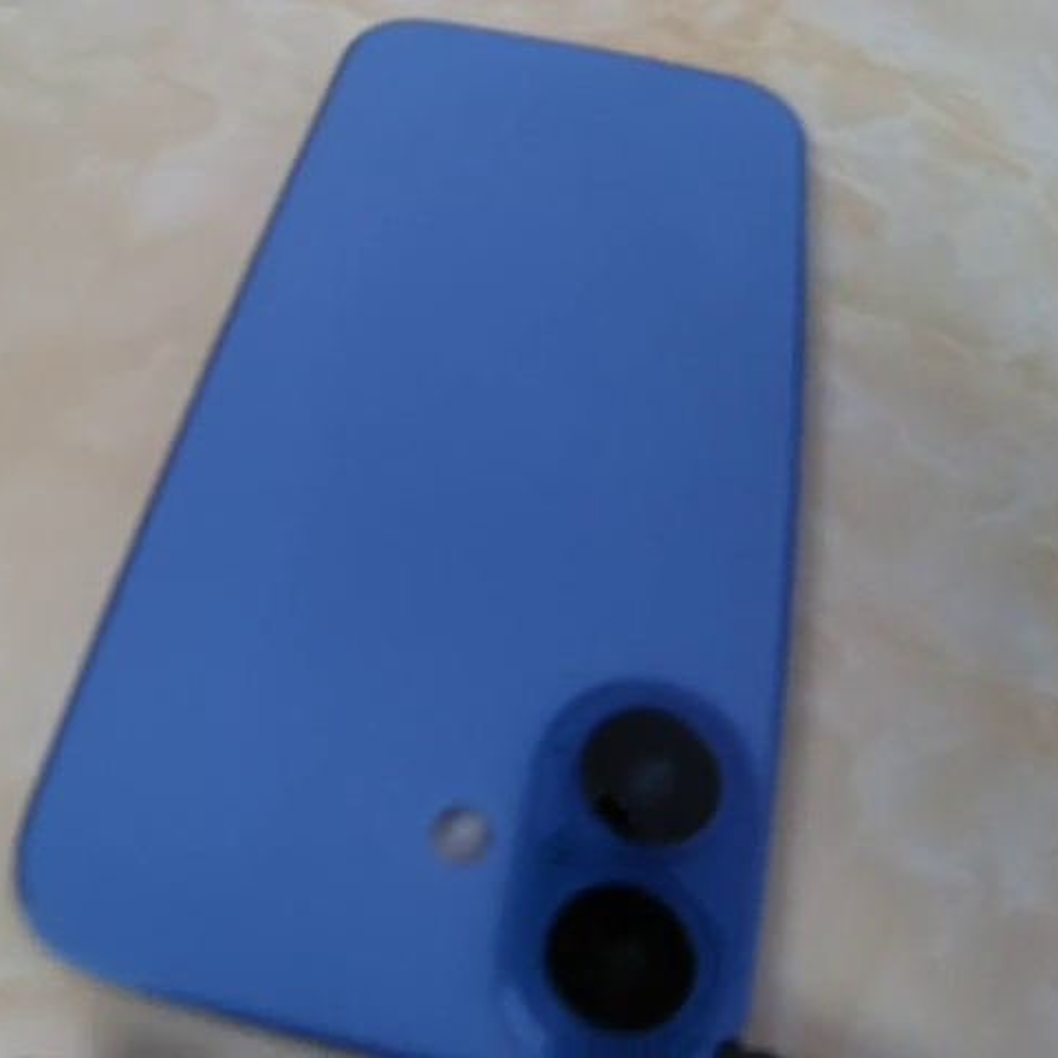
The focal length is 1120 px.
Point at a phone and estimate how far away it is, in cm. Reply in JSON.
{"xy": [408, 776], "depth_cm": 10.6}
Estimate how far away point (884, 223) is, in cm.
15.6
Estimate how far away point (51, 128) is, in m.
0.165
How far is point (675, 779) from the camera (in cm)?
10.5
